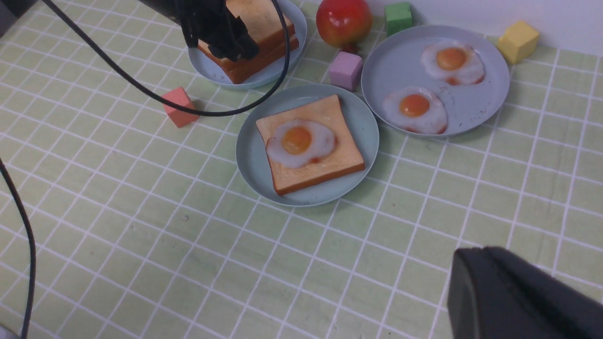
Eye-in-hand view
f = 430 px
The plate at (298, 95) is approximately 187 millimeters in width.
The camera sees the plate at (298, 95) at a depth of 602 millimeters.
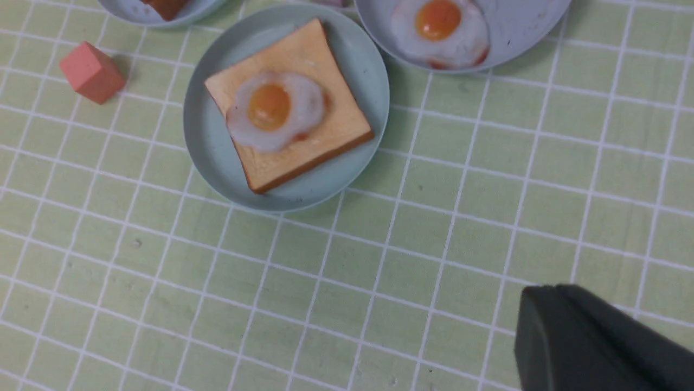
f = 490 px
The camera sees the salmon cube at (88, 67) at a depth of 463 millimeters.
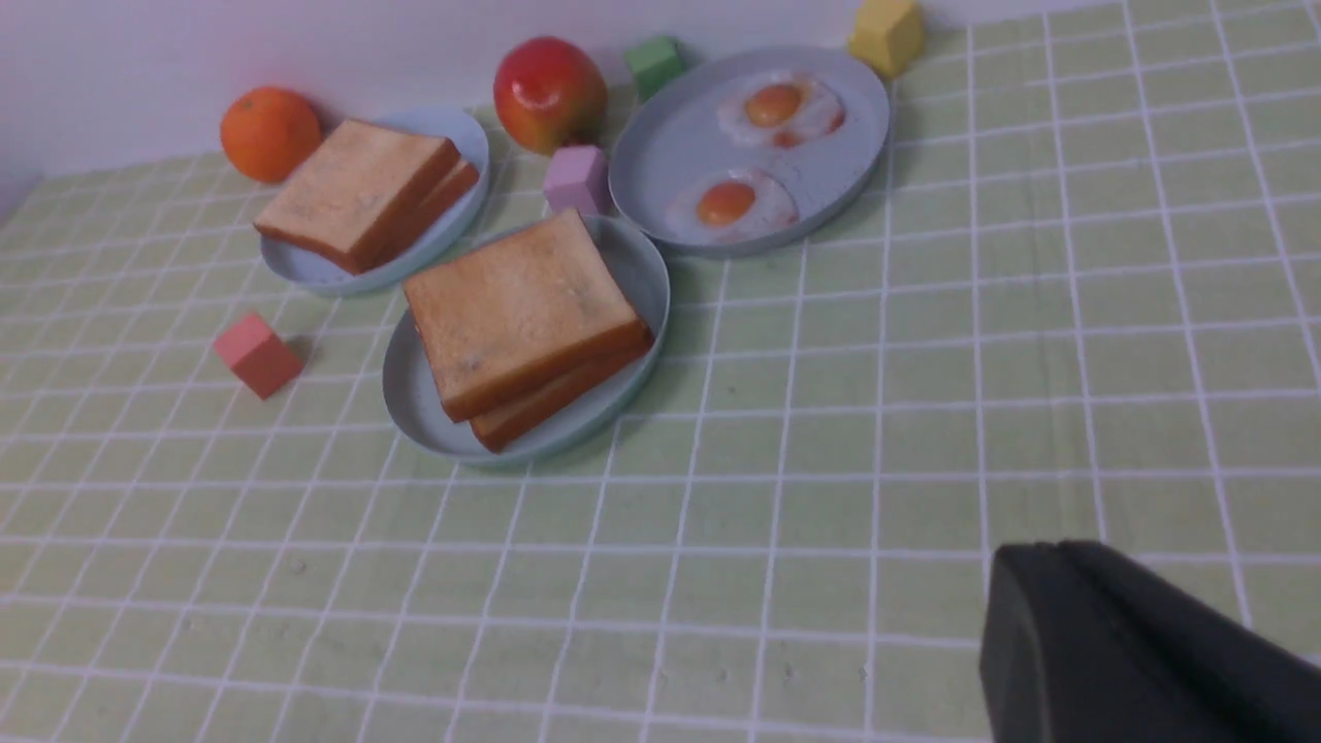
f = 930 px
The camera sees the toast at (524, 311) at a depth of 538 millimeters.
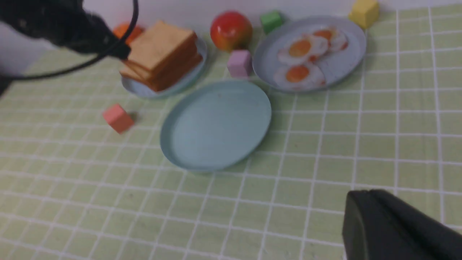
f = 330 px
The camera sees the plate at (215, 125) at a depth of 537 millimeters.
